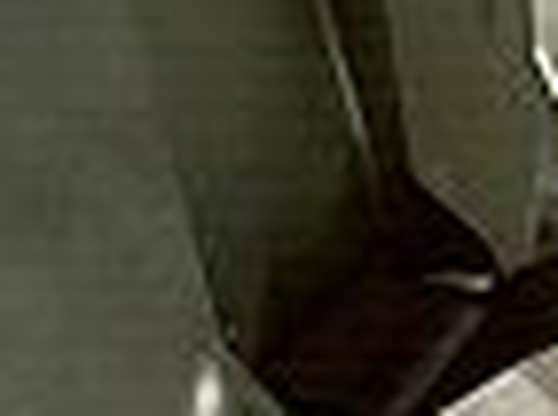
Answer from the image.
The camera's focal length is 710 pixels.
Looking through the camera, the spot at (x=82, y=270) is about 10.4 inches away.
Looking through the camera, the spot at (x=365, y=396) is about 15.3 inches away.
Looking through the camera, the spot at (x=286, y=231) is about 16.4 inches away.
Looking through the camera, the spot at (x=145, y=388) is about 11.7 inches away.
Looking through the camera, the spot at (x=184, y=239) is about 12.0 inches away.
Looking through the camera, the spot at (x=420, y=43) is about 18.0 inches away.
